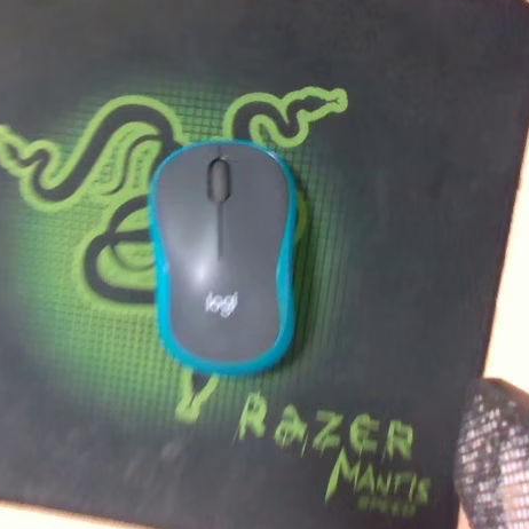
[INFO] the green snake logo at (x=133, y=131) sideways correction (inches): left 0.4
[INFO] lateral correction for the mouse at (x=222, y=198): right
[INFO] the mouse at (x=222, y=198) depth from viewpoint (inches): 10.7
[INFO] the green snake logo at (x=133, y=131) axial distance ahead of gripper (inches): 8.1
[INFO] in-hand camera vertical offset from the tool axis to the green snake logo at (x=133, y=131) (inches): up 0.3
